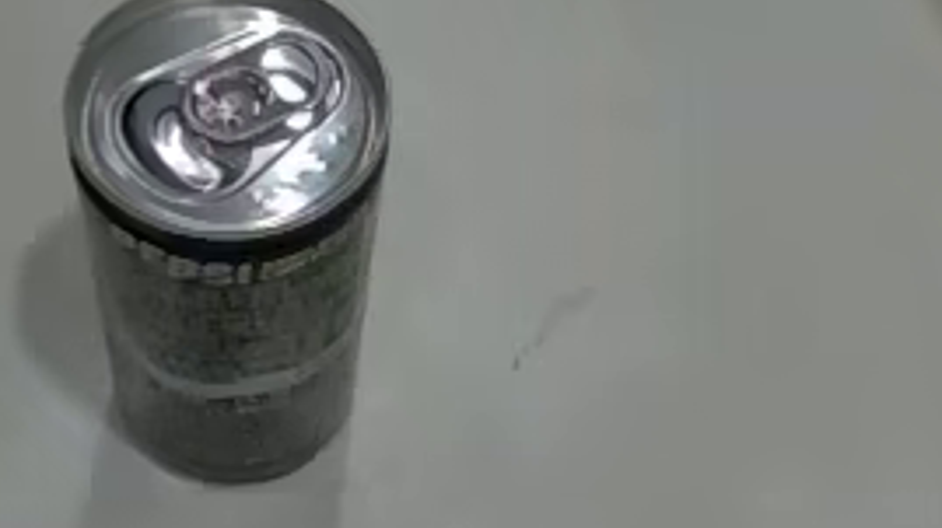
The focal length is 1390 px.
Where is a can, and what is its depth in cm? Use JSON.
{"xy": [232, 270], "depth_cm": 21.1}
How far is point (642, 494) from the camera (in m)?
0.29
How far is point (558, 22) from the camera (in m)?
0.36
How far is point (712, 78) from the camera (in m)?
0.36
